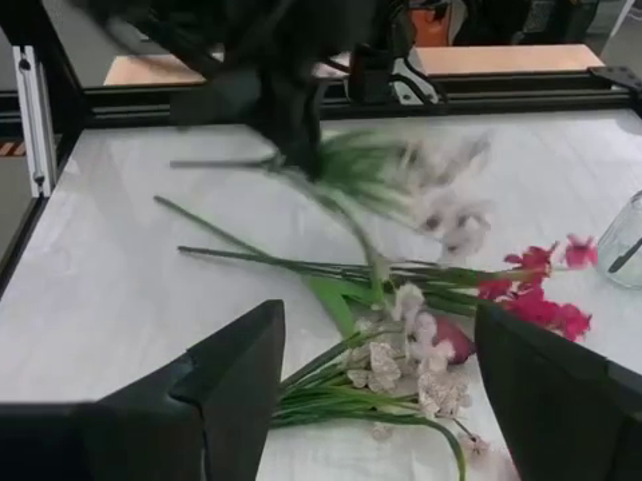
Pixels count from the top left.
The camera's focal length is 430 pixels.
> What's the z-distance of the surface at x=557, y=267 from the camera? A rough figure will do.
39 centimetres
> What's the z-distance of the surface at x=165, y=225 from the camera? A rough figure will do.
43 centimetres
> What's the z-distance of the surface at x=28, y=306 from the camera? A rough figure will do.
37 centimetres
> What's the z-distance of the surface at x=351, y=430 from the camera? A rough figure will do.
30 centimetres
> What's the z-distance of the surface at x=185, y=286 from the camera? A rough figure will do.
38 centimetres
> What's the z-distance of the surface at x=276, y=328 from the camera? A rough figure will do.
9 centimetres
